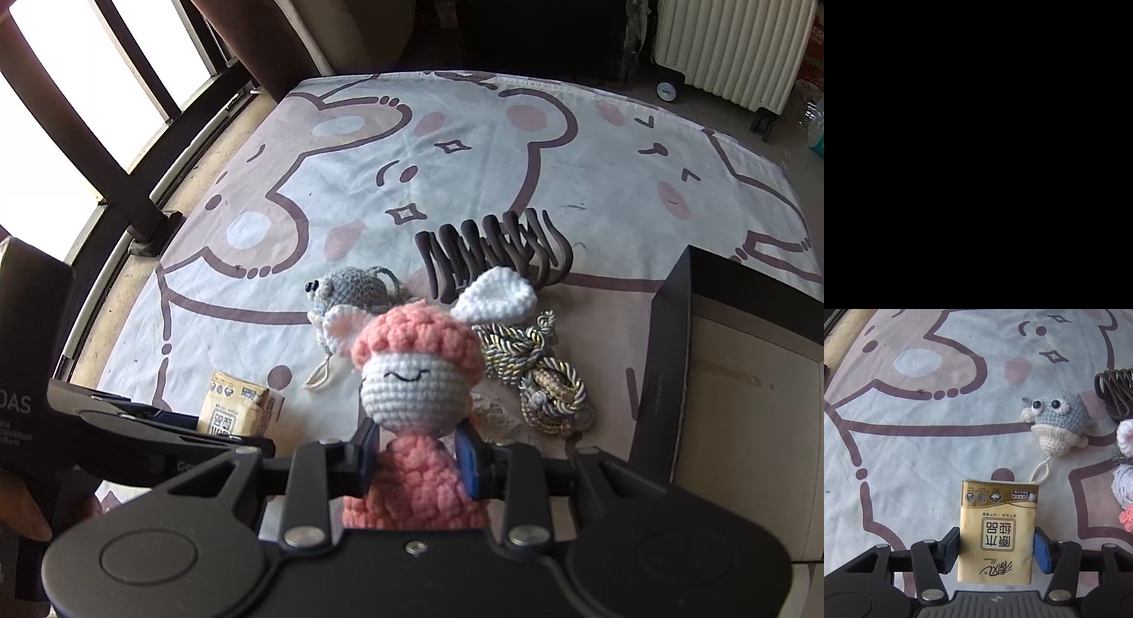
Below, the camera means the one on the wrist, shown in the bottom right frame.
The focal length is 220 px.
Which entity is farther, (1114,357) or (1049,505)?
(1114,357)

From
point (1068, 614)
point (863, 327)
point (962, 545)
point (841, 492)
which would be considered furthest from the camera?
point (863, 327)

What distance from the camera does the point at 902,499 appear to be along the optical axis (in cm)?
19.4

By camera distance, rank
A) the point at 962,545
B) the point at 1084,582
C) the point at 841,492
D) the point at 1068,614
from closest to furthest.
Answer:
the point at 1068,614, the point at 962,545, the point at 1084,582, the point at 841,492

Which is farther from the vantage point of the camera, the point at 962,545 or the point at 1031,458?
the point at 1031,458

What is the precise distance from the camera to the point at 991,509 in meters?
0.140

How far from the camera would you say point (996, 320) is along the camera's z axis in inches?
10.03

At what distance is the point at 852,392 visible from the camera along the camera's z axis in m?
0.231

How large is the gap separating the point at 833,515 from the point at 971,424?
0.584ft

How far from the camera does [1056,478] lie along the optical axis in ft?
0.646

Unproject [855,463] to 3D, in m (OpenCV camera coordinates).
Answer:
(-0.133, -0.003, 0.205)

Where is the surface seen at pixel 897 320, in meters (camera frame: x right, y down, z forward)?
(-0.129, -0.223, 0.263)

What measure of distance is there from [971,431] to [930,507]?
0.082 m

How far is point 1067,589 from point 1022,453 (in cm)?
15.5

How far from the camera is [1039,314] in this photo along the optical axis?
263mm

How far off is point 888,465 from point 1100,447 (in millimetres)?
221

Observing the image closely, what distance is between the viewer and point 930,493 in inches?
7.67

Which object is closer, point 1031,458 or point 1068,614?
point 1068,614

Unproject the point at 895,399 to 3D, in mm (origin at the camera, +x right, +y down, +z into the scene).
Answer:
(-93, -73, 222)

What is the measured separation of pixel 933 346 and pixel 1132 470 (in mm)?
268

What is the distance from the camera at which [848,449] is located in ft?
0.689

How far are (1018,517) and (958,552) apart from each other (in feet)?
0.152

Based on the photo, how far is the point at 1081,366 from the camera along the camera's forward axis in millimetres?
235
